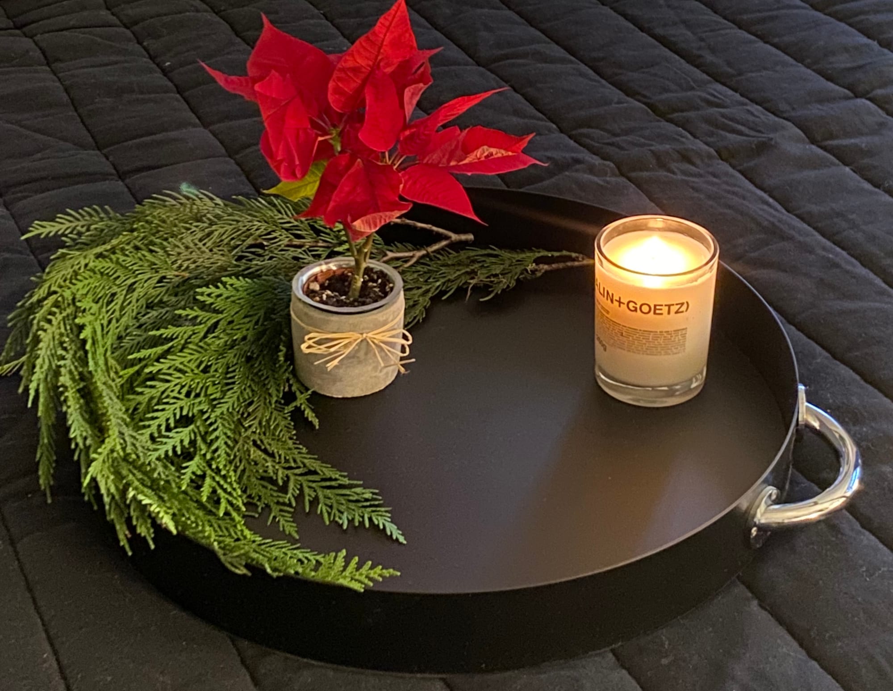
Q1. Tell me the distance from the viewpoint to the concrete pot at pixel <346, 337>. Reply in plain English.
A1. The depth is 901 mm.

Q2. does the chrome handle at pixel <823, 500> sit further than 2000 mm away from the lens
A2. no

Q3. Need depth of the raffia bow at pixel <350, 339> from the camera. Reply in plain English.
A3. I'd say 903 mm.

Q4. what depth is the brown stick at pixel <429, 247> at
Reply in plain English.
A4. That's 1041 mm.

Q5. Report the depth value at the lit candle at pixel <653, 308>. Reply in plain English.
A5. Estimated at 891 mm.

